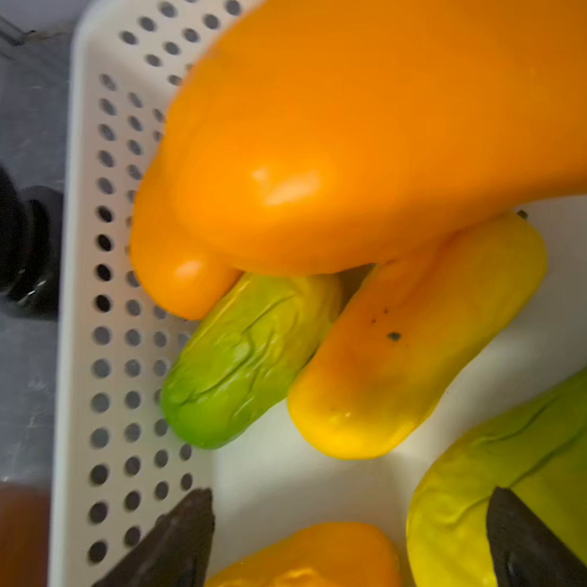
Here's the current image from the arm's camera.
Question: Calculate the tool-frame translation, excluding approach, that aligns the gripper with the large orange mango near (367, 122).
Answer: right by 0.4 centimetres, then up by 8.7 centimetres

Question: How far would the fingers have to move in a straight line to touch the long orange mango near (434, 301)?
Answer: 6.9 centimetres

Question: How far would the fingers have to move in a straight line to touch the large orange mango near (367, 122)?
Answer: 9.2 centimetres

